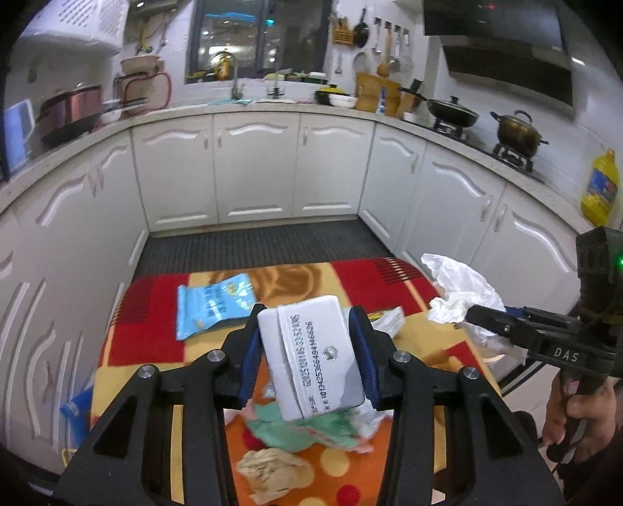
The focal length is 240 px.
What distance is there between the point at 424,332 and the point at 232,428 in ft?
1.004

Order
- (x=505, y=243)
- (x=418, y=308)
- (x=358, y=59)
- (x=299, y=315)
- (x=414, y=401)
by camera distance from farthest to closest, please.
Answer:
(x=358, y=59)
(x=505, y=243)
(x=418, y=308)
(x=299, y=315)
(x=414, y=401)

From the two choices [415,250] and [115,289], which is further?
[415,250]

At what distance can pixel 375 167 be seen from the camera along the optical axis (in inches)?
52.62

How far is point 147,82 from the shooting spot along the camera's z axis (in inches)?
40.83

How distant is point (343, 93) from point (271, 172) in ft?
2.402

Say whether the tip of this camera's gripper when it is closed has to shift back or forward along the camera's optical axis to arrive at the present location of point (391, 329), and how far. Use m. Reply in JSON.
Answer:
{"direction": "forward", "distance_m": 0.154}

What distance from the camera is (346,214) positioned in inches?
62.79

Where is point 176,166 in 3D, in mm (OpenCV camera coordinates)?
(-690, -467, 1063)

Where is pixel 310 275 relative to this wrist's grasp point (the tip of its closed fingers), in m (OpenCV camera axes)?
(0.005, 0.001, 0.288)

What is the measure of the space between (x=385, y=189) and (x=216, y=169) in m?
0.938

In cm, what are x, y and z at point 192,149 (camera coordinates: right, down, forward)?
(-59.0, -54.0, 104.0)

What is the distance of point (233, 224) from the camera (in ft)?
4.610

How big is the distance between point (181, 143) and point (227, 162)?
0.279m

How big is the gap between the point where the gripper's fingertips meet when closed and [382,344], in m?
0.052

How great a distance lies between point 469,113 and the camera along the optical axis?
863 mm

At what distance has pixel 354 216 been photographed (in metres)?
1.631

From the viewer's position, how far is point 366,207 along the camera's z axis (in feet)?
4.923

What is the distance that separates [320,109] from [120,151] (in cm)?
102.2

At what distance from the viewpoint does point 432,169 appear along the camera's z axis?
911 millimetres

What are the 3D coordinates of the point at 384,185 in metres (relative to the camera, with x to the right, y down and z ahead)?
(0.436, -0.399, 1.281)

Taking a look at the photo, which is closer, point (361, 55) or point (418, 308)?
point (418, 308)

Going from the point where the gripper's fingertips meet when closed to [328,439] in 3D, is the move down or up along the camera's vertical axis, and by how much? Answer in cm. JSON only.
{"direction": "down", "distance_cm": 13.6}

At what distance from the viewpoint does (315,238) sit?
1436 mm

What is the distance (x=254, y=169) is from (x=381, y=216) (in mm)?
775

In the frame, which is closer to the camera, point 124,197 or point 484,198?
point 484,198

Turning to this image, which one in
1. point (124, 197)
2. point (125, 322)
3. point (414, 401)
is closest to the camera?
point (414, 401)
